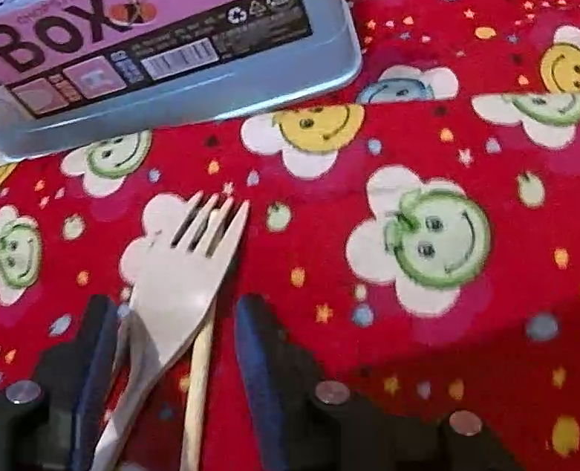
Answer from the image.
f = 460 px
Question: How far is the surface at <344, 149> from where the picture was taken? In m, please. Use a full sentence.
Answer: Relative to the camera, the surface at <344, 149> sits at a depth of 0.133 meters.

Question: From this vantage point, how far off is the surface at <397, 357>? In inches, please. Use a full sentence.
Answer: The surface at <397, 357> appears at a camera distance of 4.4 inches.

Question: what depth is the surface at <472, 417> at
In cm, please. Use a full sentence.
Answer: In camera coordinates, the surface at <472, 417> has a depth of 8.1 centimeters.

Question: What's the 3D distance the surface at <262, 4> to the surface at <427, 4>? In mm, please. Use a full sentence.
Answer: Taking depth into account, the surface at <262, 4> and the surface at <427, 4> are 87 millimeters apart.

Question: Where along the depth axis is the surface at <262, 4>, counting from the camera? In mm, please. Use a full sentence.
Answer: Looking through the camera, the surface at <262, 4> is about 133 millimeters away.

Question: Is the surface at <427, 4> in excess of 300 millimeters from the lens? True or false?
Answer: False.

